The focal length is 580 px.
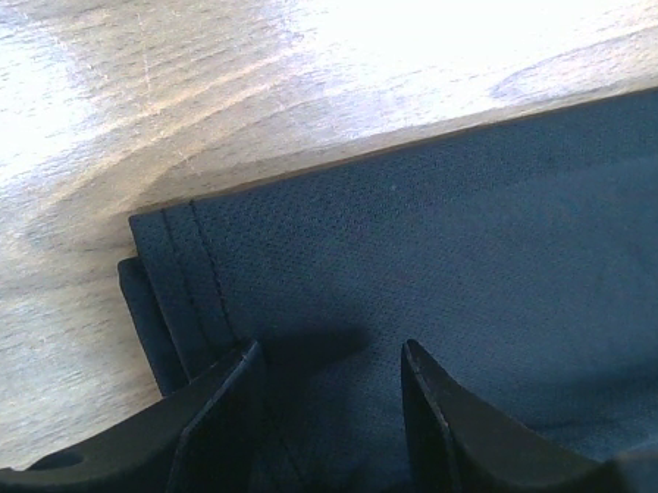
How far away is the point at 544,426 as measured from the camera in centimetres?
18.7

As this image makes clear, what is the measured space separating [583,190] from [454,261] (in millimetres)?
44

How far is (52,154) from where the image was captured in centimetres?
12.7

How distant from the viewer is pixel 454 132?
0.152 m

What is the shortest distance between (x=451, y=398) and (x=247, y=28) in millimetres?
91

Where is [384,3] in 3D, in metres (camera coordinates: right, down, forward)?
(0.013, -0.057, 0.138)

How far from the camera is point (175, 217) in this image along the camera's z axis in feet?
0.442

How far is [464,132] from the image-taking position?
0.500ft

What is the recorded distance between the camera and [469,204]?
0.512ft

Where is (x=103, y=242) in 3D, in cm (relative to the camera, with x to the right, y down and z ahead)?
(-5.2, -0.1, 13.5)

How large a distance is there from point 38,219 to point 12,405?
0.047 metres

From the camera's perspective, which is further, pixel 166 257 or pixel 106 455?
pixel 166 257

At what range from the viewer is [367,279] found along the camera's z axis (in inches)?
6.07

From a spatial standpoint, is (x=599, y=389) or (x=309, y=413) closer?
(x=309, y=413)

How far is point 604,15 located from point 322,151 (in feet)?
0.282

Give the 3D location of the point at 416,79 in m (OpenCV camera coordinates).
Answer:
(0.022, -0.041, 0.145)

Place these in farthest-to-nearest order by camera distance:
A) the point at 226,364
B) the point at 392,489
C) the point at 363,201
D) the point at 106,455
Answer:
the point at 392,489 > the point at 363,201 > the point at 226,364 > the point at 106,455

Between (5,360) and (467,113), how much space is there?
12.9 centimetres

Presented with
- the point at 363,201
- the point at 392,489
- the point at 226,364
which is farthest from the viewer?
the point at 392,489

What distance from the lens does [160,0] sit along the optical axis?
0.125 metres

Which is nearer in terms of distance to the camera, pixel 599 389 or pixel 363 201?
pixel 363 201

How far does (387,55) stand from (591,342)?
0.375ft

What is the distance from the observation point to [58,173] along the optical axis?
12.8 cm
